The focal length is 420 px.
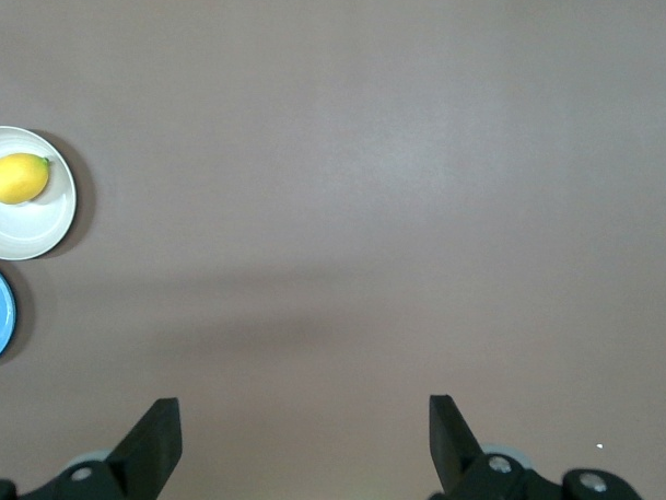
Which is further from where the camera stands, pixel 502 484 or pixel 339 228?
pixel 339 228

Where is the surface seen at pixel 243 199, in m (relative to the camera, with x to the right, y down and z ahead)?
(-0.136, -0.076, 0.640)

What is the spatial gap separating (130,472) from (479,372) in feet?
2.064

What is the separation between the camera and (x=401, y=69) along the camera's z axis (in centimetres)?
61.1

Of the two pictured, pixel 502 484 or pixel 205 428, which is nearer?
pixel 502 484

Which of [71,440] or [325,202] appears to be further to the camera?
[71,440]

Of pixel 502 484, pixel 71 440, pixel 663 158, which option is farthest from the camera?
pixel 71 440

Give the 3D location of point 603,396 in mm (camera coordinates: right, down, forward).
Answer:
(425, 230, 659)

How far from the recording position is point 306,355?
0.665 metres

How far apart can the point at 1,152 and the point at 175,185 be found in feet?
0.858

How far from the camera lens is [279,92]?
62.0 cm

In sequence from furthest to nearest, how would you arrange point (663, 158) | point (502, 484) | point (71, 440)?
point (71, 440) → point (663, 158) → point (502, 484)

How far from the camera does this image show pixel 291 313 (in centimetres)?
65.8

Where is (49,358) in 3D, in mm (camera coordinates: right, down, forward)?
(-458, 175, 680)

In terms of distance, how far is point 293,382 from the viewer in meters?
0.671

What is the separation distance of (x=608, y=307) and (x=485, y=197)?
25.8 cm

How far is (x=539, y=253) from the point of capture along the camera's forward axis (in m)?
0.636

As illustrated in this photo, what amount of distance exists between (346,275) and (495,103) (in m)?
0.335

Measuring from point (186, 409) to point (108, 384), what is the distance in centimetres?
13.2

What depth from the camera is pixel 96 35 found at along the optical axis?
2.028 feet

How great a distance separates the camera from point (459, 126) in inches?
24.32

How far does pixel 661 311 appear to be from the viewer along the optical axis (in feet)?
2.102

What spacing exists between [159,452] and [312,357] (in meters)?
0.545
